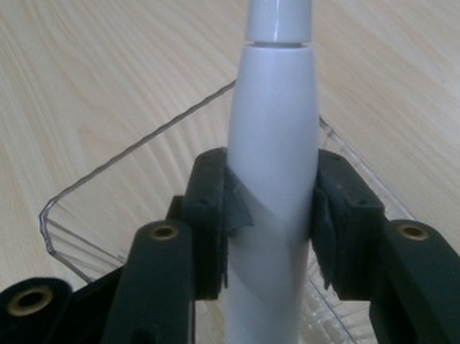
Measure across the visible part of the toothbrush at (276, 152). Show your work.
True span: about 2.3 cm
Edges: (228, 152), (317, 153)
Span in pixels = sqrt((317 - 228)^2 + (153 - 152)^2) = 89 px
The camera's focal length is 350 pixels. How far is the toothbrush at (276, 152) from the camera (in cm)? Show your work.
Depth = focal length * true span / span in pixels = 350 * 2.3 / 89 = 9.0 cm
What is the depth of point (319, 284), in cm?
19.5
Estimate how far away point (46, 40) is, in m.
0.300
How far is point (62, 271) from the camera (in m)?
0.202
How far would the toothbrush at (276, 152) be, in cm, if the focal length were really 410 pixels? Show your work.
Depth = focal length * true span / span in pixels = 410 * 2.3 / 89 = 10.6 cm
